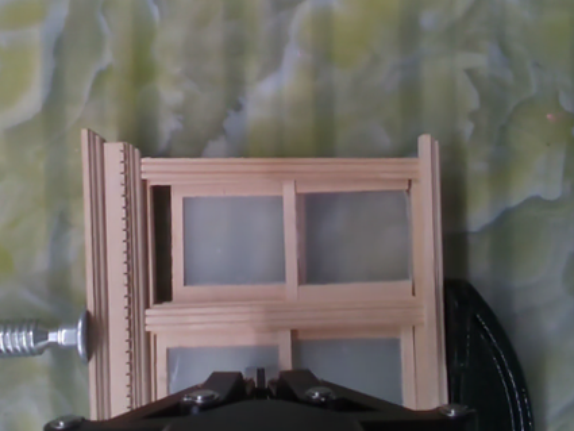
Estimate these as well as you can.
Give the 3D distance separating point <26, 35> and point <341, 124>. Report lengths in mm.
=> 139
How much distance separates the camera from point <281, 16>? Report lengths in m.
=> 0.264
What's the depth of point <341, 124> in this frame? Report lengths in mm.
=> 267
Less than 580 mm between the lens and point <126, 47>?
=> yes
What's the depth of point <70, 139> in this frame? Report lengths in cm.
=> 25.7
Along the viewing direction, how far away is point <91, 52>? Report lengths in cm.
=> 25.7
